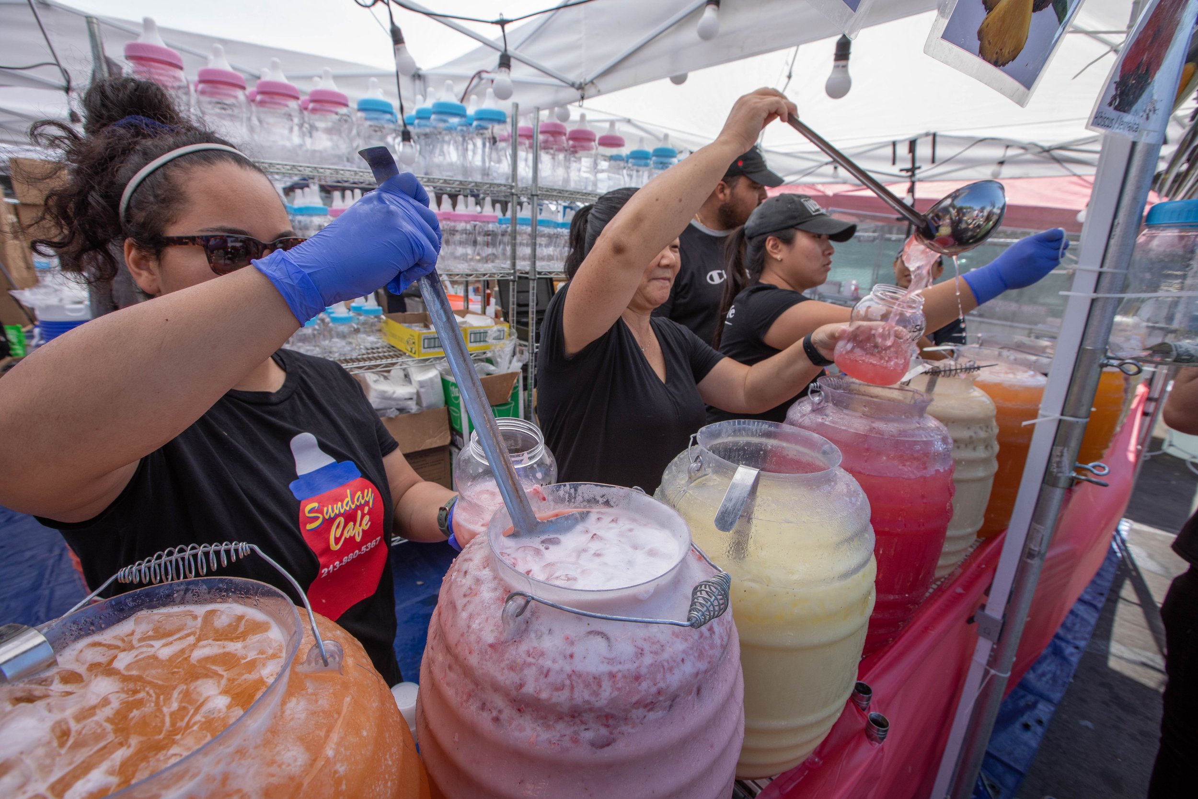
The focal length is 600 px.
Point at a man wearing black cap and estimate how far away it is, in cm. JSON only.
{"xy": [710, 243], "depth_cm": 168.3}
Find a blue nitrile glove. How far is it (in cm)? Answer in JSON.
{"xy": [360, 249], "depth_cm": 50.3}
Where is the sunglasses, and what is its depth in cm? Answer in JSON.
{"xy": [230, 248], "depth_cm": 59.6}
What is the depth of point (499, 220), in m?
1.931
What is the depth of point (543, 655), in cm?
32.0
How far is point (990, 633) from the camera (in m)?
0.789
